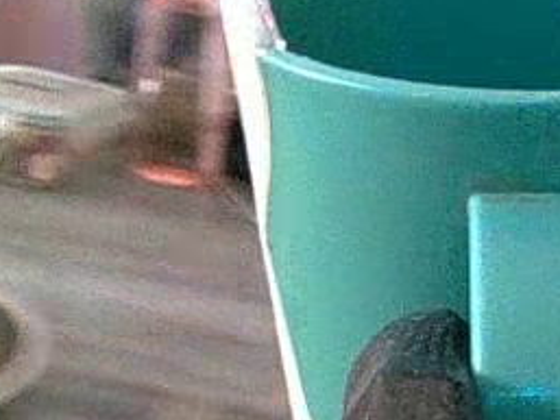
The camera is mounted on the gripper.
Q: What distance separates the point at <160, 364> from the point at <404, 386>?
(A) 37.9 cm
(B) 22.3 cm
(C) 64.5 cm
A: (A) 37.9 cm
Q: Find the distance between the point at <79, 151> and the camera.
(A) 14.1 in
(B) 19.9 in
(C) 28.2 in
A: (C) 28.2 in
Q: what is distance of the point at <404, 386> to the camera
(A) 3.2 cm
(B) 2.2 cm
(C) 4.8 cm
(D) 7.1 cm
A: (D) 7.1 cm
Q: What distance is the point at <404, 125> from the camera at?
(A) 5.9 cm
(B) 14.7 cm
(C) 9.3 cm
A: (C) 9.3 cm
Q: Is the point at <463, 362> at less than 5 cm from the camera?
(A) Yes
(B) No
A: (B) No
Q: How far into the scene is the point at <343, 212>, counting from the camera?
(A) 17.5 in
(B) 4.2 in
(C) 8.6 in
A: (B) 4.2 in
